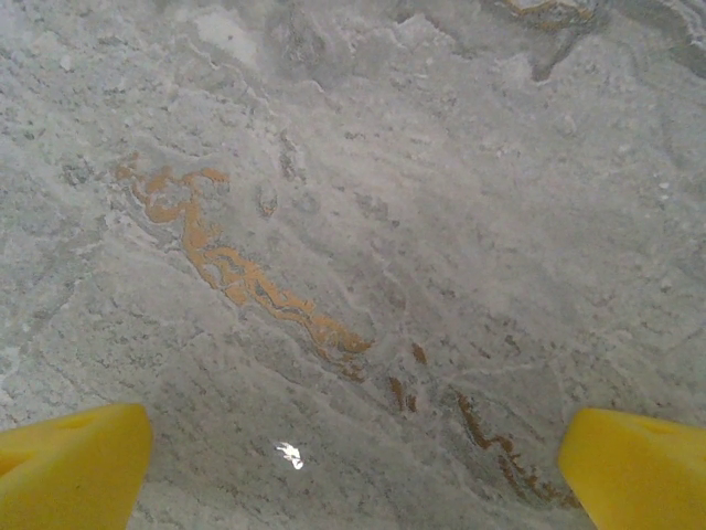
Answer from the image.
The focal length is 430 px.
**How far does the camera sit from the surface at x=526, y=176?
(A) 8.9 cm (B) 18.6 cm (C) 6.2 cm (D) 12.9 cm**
(A) 8.9 cm

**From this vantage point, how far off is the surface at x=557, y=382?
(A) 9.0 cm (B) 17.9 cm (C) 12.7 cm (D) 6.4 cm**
(A) 9.0 cm

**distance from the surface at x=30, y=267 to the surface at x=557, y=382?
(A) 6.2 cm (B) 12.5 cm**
(B) 12.5 cm

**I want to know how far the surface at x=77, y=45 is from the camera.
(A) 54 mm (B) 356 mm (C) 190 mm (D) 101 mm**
(D) 101 mm

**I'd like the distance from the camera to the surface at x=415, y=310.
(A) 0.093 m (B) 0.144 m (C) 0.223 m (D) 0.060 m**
(A) 0.093 m

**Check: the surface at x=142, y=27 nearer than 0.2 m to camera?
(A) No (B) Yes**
(B) Yes

